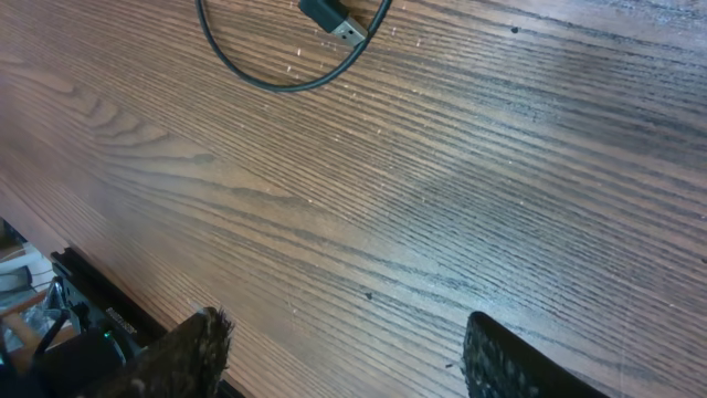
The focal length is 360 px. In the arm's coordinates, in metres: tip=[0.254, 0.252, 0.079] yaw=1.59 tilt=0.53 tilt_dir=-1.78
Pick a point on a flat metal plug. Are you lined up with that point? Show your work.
Flat metal plug: at (351, 32)
Where the gripper would land: (445, 221)
Gap right in the picture ≈ -0.047 m
Gap up in the picture ≈ 0.083 m
Picture right, in the arm's axes = (cos(yaw), sin(yaw)) = (cos(1.59), sin(1.59)) = (-0.019, 1.000)
Picture up, in the arm's axes = (-sin(yaw), cos(yaw)) = (-1.000, -0.019)
Move = gap right × picture right + gap up × picture up = -0.047 × (-0.019, 1.000) + 0.083 × (-1.000, -0.019) = (-0.082, -0.049) m
Goal = tip + move = (0.254, 0.252) + (-0.082, -0.049) = (0.172, 0.203) m
Distance to move = √((-0.082)² + (-0.049)²) = 0.096 m
Lined up (within 0.02 m)? 0.096 ≥ 0.02, so no
